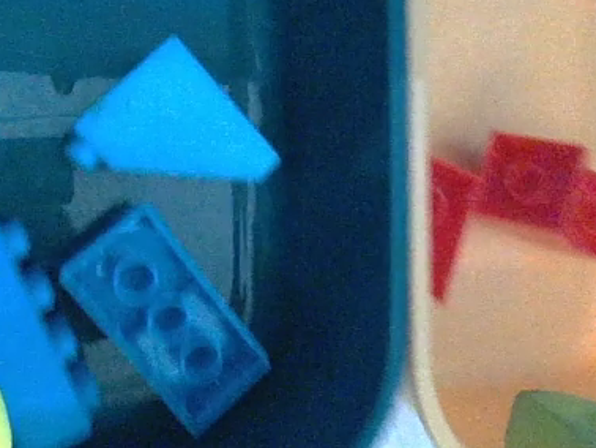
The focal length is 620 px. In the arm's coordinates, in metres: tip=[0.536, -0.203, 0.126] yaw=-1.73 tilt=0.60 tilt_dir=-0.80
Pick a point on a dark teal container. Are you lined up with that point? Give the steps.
Dark teal container: at (374, 54)
Where the gripper would land if it went straight down: (139, 311)
Offset right in the image ≈ 0.057 m
Offset up in the image ≈ 0.071 m
Image right, in the arm's axes = (cos(yaw), sin(yaw)) = (cos(-1.73), sin(-1.73)) = (-0.159, -0.987)
Image up, in the arm's axes = (-sin(yaw), cos(yaw)) = (0.987, -0.159)
Move = offset right * image right + offset up * image up = 0.057 * (-0.159, -0.987) + 0.071 * (0.987, -0.159) = (0.061, -0.068) m
Target = tip + move = (0.536, -0.203) + (0.061, -0.068) = (0.597, -0.271) m
Length of the move = sqrt(0.061^2 + (-0.068)^2) = 0.091 m
Lined up (within 0.02 m)? 0.091 >= 0.02, so no
